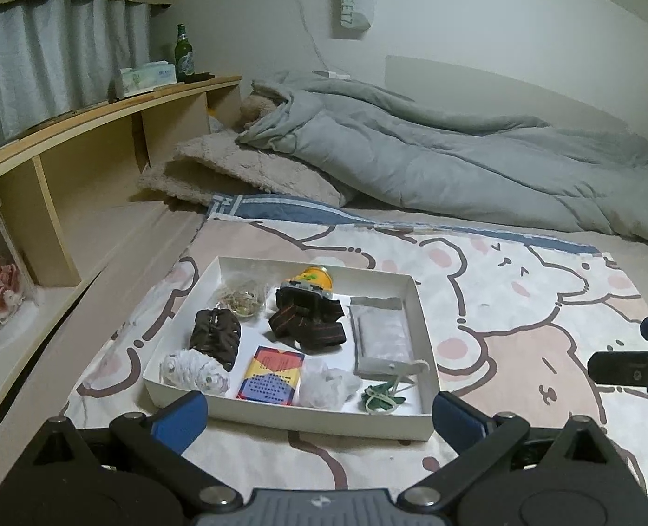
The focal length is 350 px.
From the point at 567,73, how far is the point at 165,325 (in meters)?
1.684

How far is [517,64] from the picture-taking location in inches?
42.93

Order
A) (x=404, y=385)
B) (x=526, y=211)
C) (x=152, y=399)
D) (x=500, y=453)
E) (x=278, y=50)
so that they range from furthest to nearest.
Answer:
1. (x=278, y=50)
2. (x=526, y=211)
3. (x=404, y=385)
4. (x=152, y=399)
5. (x=500, y=453)

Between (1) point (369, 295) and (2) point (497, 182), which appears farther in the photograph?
(2) point (497, 182)

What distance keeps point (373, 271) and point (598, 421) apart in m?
0.417

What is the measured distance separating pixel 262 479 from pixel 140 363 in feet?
0.708

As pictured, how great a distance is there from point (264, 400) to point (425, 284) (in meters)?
0.363

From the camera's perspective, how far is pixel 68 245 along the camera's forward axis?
2.124 ft

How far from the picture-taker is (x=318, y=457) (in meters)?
0.312

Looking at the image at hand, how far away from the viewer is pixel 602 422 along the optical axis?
0.321 metres

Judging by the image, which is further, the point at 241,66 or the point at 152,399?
the point at 241,66

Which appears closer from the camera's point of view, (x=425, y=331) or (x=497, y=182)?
(x=425, y=331)

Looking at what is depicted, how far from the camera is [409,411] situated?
0.365 metres

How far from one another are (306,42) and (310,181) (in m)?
0.771

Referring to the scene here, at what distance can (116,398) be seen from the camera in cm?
32.9

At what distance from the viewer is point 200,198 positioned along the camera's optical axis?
2.616 feet

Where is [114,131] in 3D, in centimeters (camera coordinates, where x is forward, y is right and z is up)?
(89.9, -64.8, 44.1)

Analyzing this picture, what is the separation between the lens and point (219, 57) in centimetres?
118.8

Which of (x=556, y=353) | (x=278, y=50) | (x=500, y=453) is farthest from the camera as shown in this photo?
(x=278, y=50)

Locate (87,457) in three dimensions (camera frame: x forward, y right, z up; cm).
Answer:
(5.9, -5.8, -4.4)

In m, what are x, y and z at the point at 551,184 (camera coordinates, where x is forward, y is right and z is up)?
(0.834, 0.651, 0.251)

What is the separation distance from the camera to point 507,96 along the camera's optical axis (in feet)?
3.769

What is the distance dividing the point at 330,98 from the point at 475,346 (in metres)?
0.831
